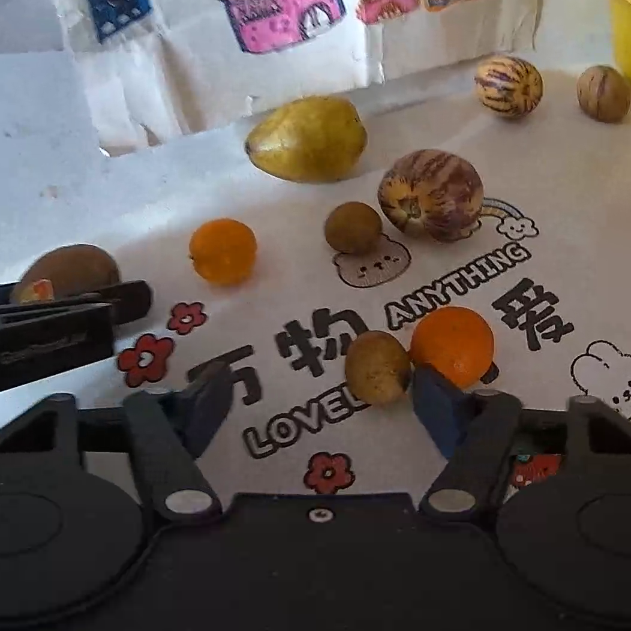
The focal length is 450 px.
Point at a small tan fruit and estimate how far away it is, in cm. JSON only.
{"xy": [376, 365], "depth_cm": 16.2}
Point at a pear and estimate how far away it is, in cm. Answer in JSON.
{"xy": [308, 139], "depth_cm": 24.9}
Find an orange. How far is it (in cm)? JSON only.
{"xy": [452, 343], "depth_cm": 16.5}
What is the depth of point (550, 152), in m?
0.278
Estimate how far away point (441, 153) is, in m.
0.211
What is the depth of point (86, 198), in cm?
27.8
